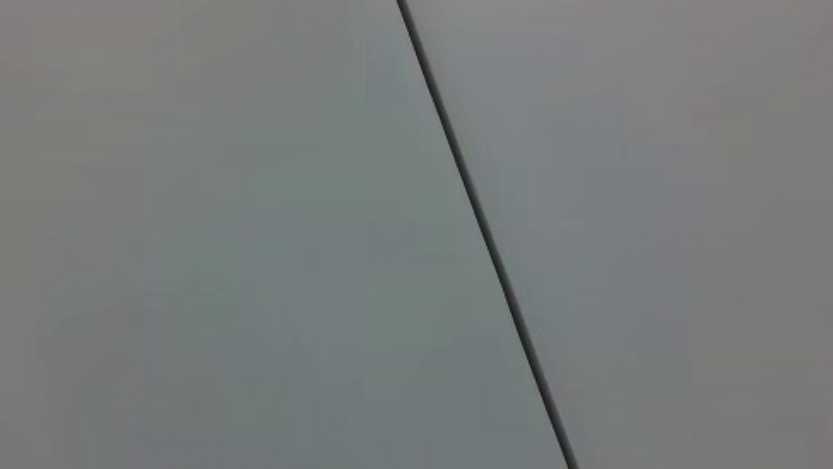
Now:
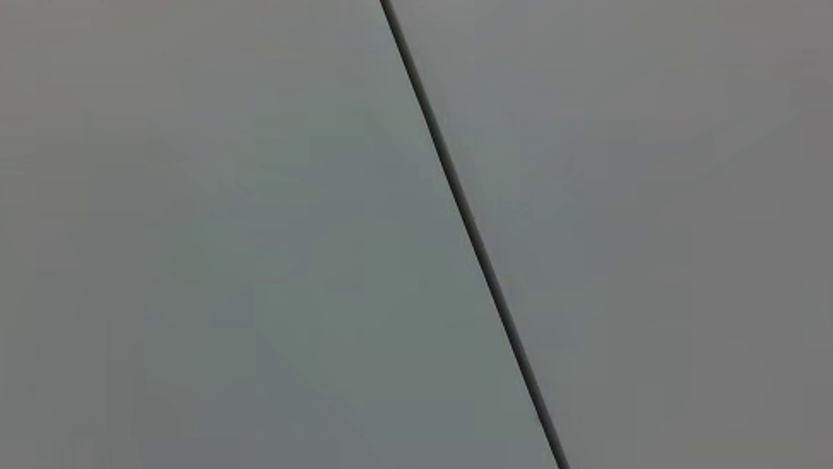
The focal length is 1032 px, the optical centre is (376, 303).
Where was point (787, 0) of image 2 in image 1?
out of view
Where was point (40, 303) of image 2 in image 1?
[149, 451]
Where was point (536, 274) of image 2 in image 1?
[606, 437]
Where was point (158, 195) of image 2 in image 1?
[259, 354]
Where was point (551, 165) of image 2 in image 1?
[620, 335]
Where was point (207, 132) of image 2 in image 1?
[306, 298]
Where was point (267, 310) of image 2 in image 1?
[355, 463]
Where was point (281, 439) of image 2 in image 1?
out of view
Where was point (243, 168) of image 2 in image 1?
[337, 331]
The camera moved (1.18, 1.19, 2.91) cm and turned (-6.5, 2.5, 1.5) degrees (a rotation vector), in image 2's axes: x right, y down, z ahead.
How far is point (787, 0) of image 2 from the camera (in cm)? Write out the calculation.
In image 1: out of view, so can't triangulate
Estimated depth ≈ 32.7 cm
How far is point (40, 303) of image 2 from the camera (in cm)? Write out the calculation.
In image 1: (149, 451)
Lens distortion: small
Without the rotation = (149, 451) rotated by (6.5, -2.5, -1.5) degrees = (106, 340)
Disparity in x = 106 - 40 = 66 px
Pixels from centre = 106 - 376 = -270 px
Depth = (focal length × move right - pixels from centre × move ahead) / disparity = (1032 × 1.18 - (-270) × 2.91) / 66 = (1217.76 - (-785.7)) / 66 = 2003.46 / 66 = 30.4 cm
